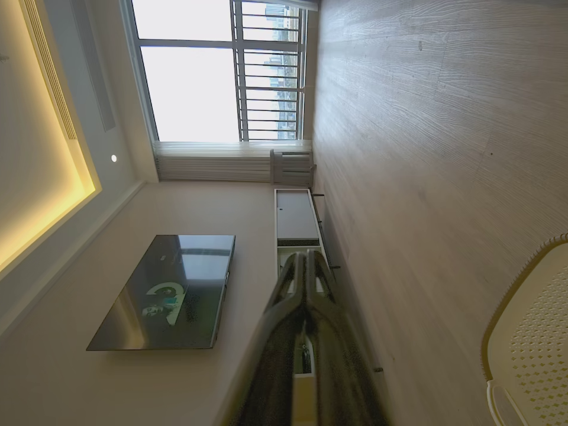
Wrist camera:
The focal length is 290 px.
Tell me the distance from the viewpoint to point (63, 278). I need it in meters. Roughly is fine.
2.47 meters
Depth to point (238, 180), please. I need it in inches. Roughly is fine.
156 inches
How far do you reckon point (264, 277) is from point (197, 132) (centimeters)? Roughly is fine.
258 centimeters
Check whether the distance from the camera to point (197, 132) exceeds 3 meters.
yes
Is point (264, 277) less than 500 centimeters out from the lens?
yes
